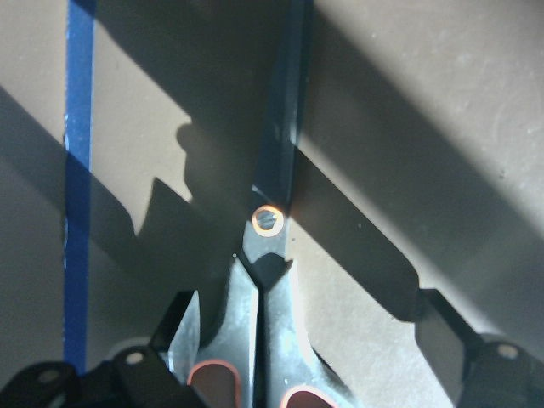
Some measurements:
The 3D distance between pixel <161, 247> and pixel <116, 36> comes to 7.6 cm.
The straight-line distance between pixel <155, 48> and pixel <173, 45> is 0.6 cm.
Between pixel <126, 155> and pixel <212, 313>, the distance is 6.7 cm.
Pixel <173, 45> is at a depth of 13.5 cm.
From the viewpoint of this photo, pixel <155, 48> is 13.5 cm away.
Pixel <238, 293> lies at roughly 13.7 cm from the camera.
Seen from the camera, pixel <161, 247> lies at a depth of 14.9 cm.
